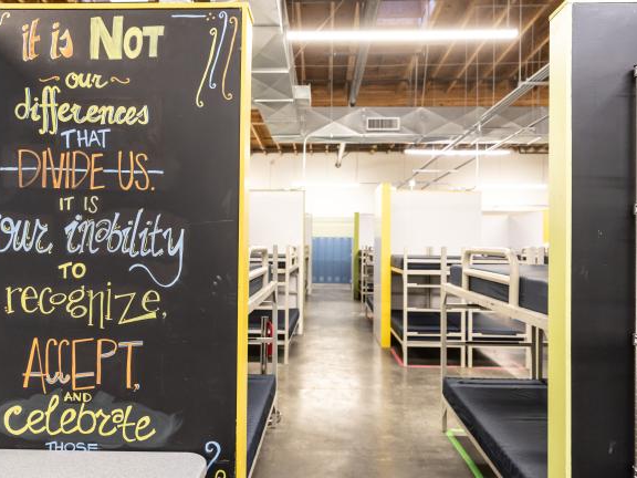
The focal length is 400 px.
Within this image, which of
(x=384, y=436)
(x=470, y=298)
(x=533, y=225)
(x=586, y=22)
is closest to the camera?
(x=586, y=22)

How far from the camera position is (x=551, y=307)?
1.65 m

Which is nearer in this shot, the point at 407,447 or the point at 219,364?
the point at 219,364

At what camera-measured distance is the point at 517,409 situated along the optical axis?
8.36 feet

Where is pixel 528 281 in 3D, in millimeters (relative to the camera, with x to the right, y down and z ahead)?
(1059, 215, 2057)

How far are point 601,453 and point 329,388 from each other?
3.02m

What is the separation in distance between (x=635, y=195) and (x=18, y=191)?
242 cm

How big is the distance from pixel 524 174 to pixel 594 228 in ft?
42.3

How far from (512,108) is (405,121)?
198 centimetres

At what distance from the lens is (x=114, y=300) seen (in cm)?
162

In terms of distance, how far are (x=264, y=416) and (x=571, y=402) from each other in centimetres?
164

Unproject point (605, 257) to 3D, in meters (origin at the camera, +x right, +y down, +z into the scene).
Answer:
(1.09, 0.07, 1.56)

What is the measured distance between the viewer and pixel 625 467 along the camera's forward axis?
1565mm

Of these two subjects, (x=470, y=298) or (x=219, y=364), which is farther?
(x=470, y=298)

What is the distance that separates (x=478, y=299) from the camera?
2.64 meters

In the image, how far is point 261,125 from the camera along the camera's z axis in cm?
1143

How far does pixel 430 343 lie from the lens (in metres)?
5.13

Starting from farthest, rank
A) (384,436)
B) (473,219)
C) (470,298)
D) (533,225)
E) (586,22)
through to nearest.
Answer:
(533,225)
(473,219)
(384,436)
(470,298)
(586,22)

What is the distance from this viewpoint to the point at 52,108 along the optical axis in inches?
63.9

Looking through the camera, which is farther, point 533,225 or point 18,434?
point 533,225

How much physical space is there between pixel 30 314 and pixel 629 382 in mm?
2375

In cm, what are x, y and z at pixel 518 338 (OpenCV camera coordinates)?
(242, 120, 493)

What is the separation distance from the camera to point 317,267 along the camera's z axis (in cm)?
1399
